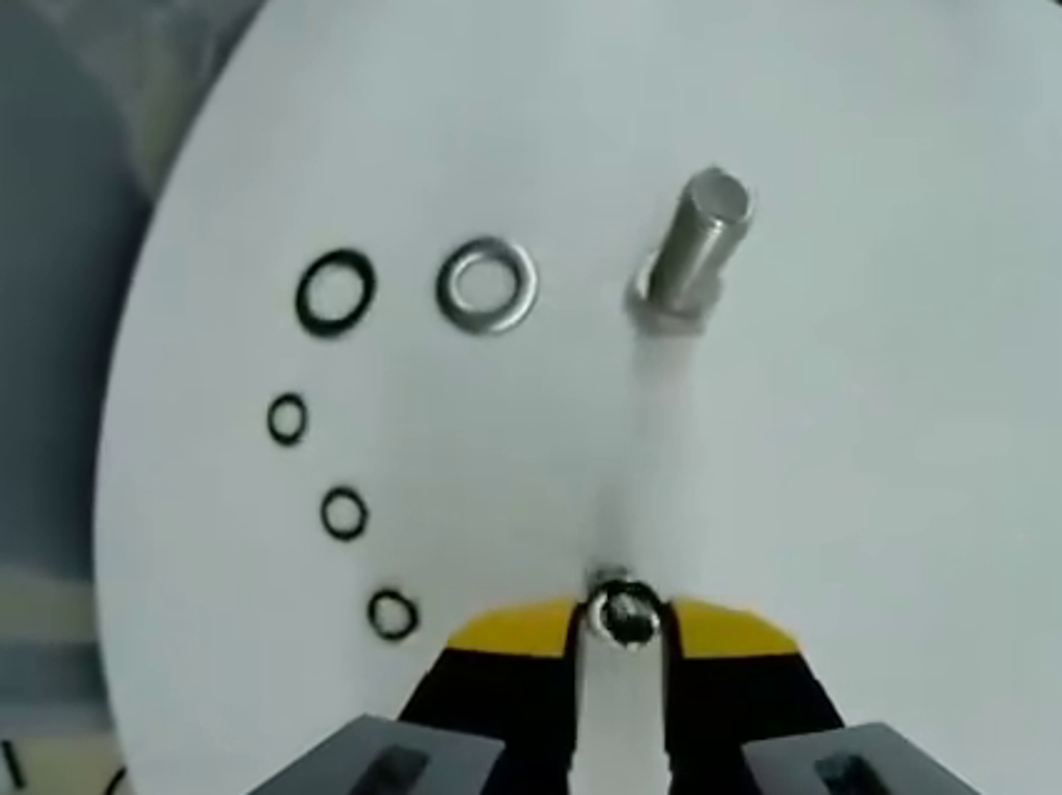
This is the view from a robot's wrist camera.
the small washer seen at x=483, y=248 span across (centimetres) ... 3.6
